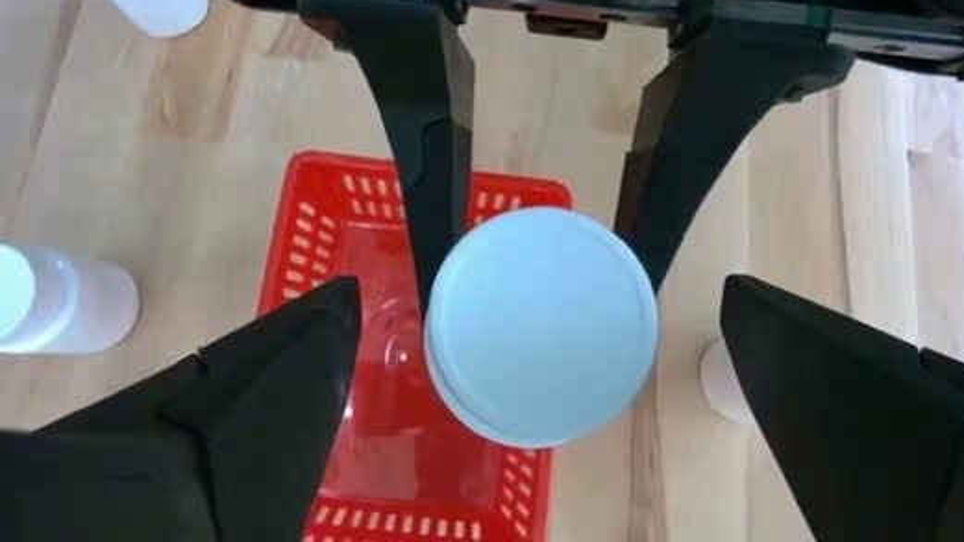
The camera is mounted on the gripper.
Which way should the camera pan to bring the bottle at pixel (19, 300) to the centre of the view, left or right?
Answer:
left
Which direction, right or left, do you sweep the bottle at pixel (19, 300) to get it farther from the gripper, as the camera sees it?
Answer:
left
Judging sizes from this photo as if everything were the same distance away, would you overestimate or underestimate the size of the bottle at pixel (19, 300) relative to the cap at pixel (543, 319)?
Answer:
underestimate
